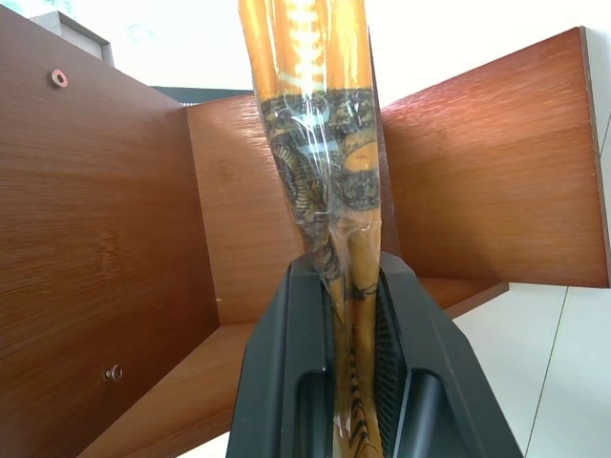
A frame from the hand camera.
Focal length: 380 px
[request] Check the photo: how much farther is the spot at pixel (x=446, y=151) than the spot at pixel (x=548, y=227)? Measure in cm.
[reply] 5.4
[request] Find the real distance, not the image one, between the spot at pixel (x=315, y=84) and the spot at pixel (x=302, y=285). Measure in cm.
[reply] 3.7
[request] What's the depth to the spot at pixel (x=328, y=32)? Measure in cm.
[reply] 6.6
[request] So how far is the spot at pixel (x=353, y=372) from the spot at pixel (x=446, y=151)? Measure in cm.
[reply] 27.7
